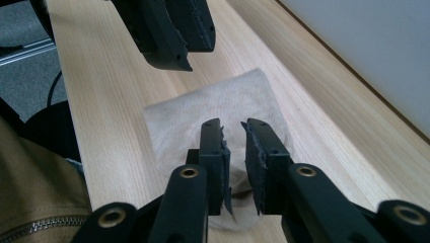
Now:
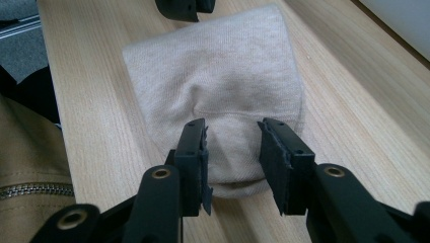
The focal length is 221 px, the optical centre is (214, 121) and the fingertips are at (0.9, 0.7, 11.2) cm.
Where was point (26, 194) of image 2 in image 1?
[50, 228]
